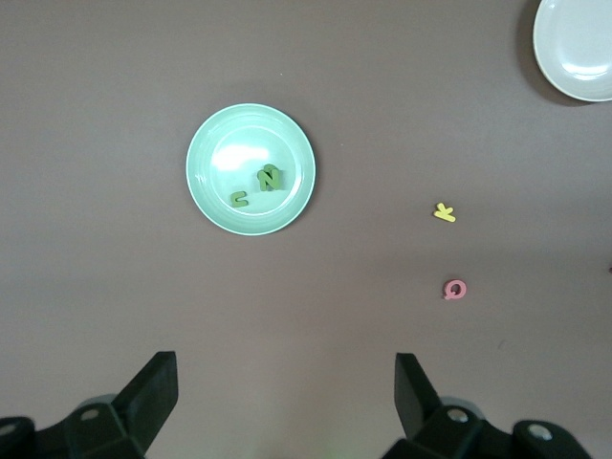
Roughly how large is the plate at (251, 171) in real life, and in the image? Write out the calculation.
Real size ≈ 19.9 cm
Opposite edges: (251, 103), (251, 234)
Size in the image = 234 − 103 = 131 px
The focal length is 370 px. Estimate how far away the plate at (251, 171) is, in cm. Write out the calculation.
Depth = focal length × real size / size in the image = 370 × 19.9 / 131 = 56.2 cm
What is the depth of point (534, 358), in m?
0.63
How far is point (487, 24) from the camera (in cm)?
53.9
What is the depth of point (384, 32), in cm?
54.6
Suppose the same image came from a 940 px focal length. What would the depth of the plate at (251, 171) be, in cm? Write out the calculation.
Depth = focal length × real size / size in the image = 940 × 19.9 / 131 = 142.8 cm
